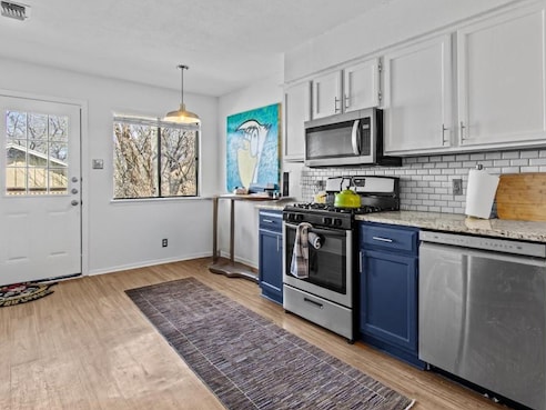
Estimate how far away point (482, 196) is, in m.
2.264
